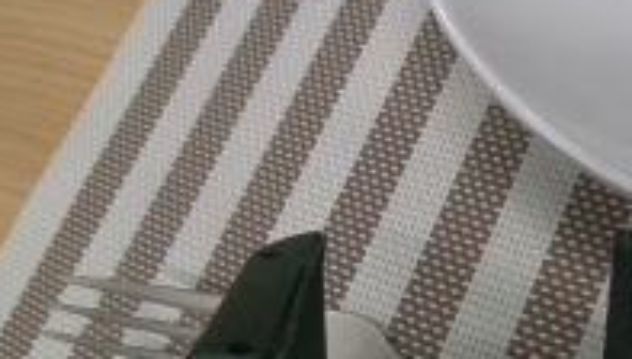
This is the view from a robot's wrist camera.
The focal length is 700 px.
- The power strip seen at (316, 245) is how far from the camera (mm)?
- No power strip in view, so I can't say.
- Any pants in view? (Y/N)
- N
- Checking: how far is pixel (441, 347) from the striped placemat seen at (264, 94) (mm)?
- around 75 mm
